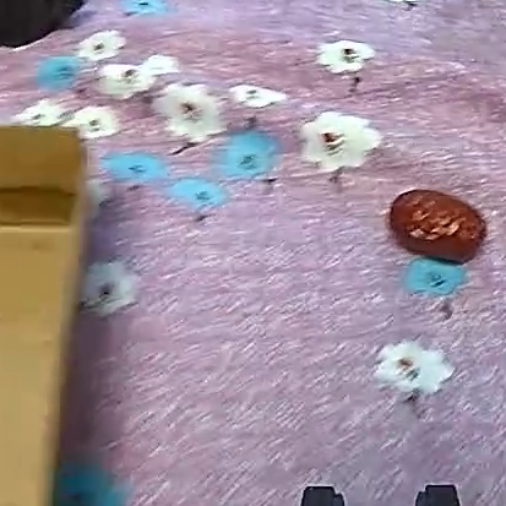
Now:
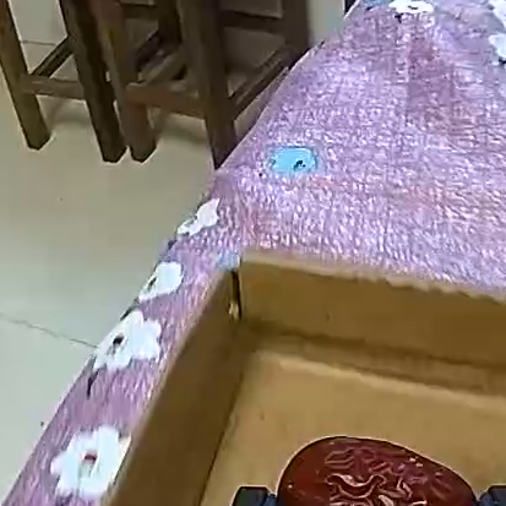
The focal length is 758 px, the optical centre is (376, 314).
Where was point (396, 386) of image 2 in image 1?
out of view
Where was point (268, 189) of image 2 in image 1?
out of view
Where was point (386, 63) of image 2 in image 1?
out of view
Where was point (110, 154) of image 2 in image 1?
out of view
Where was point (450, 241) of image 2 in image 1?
out of view
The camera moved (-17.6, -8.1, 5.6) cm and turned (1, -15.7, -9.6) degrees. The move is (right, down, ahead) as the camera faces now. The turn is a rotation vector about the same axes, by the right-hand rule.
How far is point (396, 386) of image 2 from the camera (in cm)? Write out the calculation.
Match in image 1: out of view, so can't triangulate
Depth by eye ≈ 20.7 cm
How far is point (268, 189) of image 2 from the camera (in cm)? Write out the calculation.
Match in image 1: out of view, so can't triangulate
Depth by eye ≈ 25.8 cm
